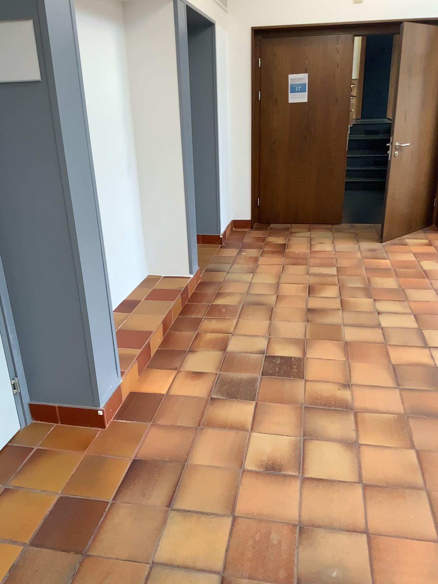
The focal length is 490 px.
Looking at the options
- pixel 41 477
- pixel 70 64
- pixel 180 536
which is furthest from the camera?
pixel 41 477

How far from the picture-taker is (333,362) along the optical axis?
2.91 metres

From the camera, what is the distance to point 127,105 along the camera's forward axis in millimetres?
3564

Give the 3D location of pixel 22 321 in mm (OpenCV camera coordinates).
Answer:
(-922, 170, 2295)

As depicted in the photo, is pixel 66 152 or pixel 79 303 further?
pixel 79 303

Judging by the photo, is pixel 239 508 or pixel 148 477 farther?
pixel 148 477

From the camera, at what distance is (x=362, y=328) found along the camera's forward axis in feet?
10.9

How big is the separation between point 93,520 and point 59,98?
1.64 metres

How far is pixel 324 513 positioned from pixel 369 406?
0.78 m

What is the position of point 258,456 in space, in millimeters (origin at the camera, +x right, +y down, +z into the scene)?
(177, 762, 2170)

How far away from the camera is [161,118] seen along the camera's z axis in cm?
367

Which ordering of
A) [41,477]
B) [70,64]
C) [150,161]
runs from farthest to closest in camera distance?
1. [150,161]
2. [41,477]
3. [70,64]

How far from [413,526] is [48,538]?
1345 mm

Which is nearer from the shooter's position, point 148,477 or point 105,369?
point 148,477

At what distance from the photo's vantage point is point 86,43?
2.94m

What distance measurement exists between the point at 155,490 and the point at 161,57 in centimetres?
293

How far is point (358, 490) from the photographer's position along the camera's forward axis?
196 cm

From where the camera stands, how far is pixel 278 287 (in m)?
4.08

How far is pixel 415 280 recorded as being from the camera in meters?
4.13

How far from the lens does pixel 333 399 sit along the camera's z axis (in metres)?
2.56

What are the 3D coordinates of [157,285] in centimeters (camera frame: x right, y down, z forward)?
(-49, 0, 396)

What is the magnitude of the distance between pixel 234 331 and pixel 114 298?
36.7 inches

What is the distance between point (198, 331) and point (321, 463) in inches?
57.6
